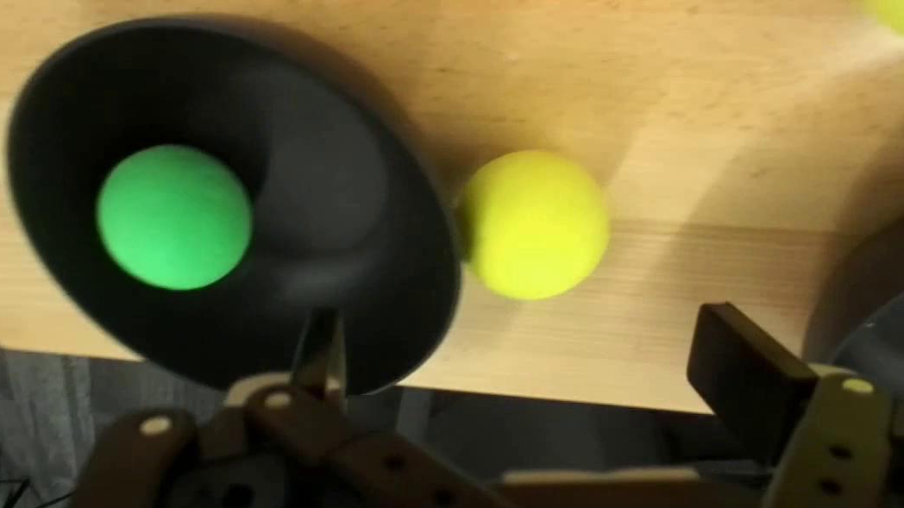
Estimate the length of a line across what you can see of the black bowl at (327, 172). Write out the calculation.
Real size ≈ 16.5 cm
Opposite edges: (19, 95), (445, 334)
Size in the image = sqrt((445 - 19)^2 + (334 - 95)^2) = 488 px
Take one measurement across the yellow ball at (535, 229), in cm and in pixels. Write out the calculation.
Real size ≈ 5.7 cm
Opposite edges: (523, 150), (547, 298)
Size in the image = sqrt((547 - 523)^2 + (298 - 150)^2) = 150 px
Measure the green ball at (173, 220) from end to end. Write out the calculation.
Real size ≈ 5.7 cm
Opposite edges: (173, 145), (173, 290)
Size in the image = 290 - 145 = 145 px
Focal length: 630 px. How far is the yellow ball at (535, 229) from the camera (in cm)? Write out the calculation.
Depth = focal length * real size / size in the image = 630 * 5.7 / 150 = 23.9 cm
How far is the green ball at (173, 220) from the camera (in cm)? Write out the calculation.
Depth = focal length * real size / size in the image = 630 * 5.7 / 145 = 24.8 cm
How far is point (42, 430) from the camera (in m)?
2.007
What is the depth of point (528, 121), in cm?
25.4
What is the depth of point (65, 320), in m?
0.371
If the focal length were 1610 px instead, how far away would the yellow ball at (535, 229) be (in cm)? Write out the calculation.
Depth = focal length * real size / size in the image = 1610 * 5.7 / 150 = 61.2 cm
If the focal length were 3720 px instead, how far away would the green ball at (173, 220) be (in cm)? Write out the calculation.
Depth = focal length * real size / size in the image = 3720 * 5.7 / 145 = 146.2 cm
